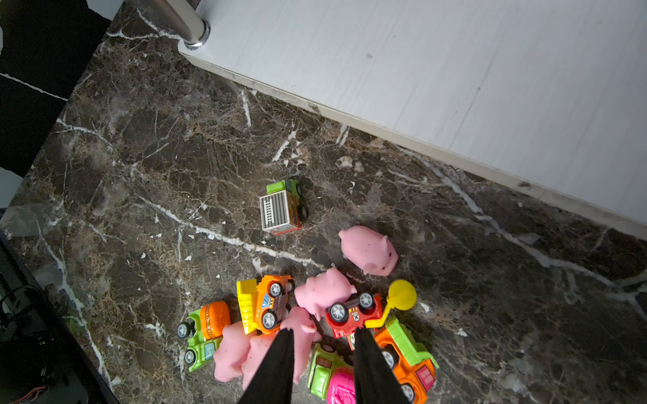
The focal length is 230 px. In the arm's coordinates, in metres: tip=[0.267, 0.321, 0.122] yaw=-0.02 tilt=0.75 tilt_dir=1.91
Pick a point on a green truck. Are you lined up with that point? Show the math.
Green truck: at (281, 208)
Spot straight below the gripper: (355, 304)
Gap right in the image ≈ -0.058 m
Gap up in the image ≈ 0.071 m
Image right, in the arm's axes = (cos(yaw), sin(yaw)) = (cos(-0.02), sin(-0.02)) = (1.000, -0.020)
Image up, in the arm's axes = (-sin(yaw), cos(yaw)) = (0.020, 1.000)
Move = gap right × image right + gap up × image up = -0.058 × (1.000, -0.020) + 0.071 × (0.020, 1.000) = (-0.057, 0.072) m
New position = tip + move = (0.267, 0.321) + (-0.057, 0.072) = (0.210, 0.393) m
Distance to move = √((-0.057)² + 0.072²) = 0.092 m
Lined up (within 0.02 m)? 0.092 ≥ 0.02, so no
